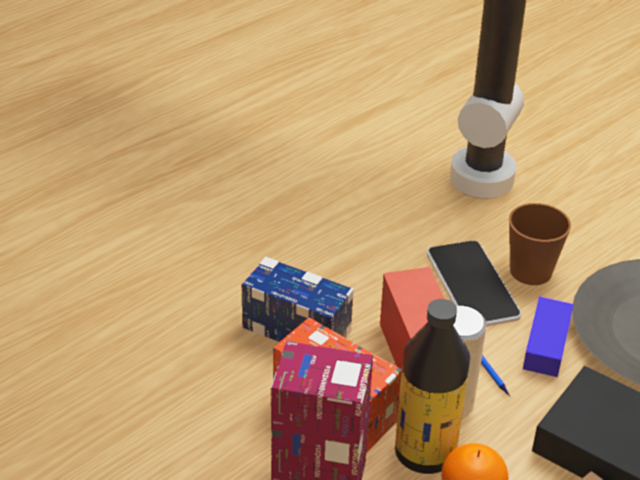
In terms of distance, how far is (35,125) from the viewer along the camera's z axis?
1771mm

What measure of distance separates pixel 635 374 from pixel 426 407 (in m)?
0.311

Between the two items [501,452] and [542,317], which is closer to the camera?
[501,452]

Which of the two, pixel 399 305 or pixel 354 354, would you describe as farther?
pixel 399 305

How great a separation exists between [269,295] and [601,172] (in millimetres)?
598

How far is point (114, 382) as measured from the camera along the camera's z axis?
1.364 metres

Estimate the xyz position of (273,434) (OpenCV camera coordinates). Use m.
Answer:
(-0.047, 0.196, 1.176)

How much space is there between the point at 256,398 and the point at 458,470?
0.267 metres

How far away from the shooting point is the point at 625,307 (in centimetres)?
147.8

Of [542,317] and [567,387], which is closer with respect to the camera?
[567,387]

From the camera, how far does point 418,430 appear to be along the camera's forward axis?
1229 millimetres

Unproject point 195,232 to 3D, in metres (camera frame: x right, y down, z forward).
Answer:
(-0.169, -0.010, 1.581)

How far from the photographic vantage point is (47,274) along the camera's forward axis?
4.947 feet

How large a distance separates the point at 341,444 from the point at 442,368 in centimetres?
12.6

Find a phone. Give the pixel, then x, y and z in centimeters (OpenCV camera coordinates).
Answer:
[473, 281], at (19.8, 5.3, 150.4)

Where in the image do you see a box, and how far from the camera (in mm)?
[320, 413], 1142 mm

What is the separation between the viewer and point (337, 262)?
60.60 inches

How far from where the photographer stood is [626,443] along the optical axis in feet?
4.107

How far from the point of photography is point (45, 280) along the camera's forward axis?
1.499 m
